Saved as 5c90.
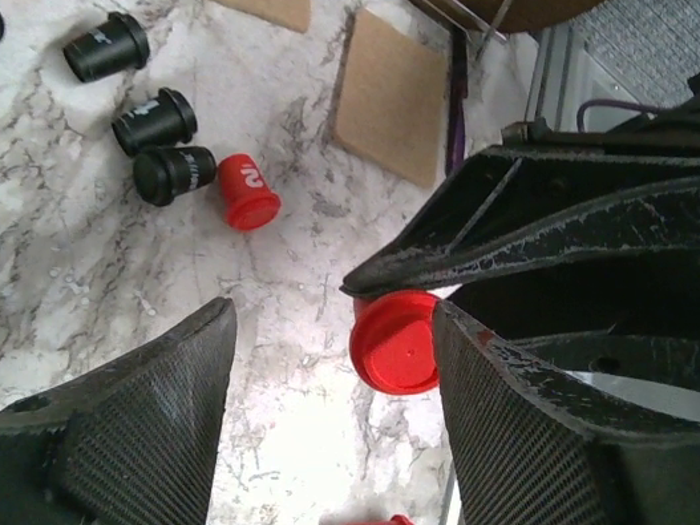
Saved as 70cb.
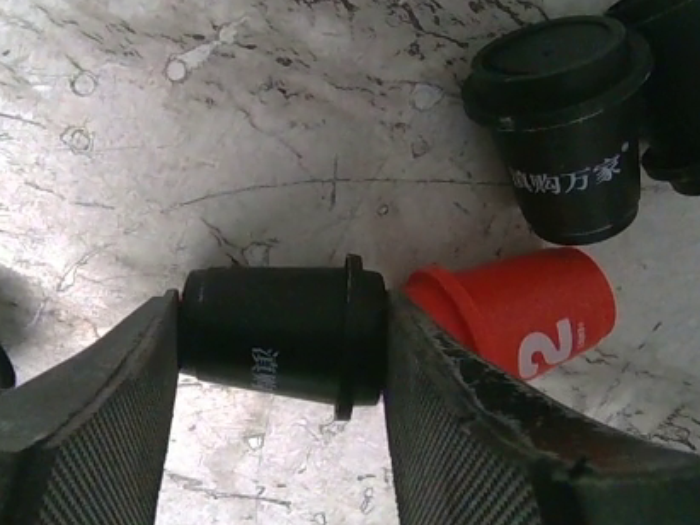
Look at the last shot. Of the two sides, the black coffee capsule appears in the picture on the right.
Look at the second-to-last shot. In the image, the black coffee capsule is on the left.
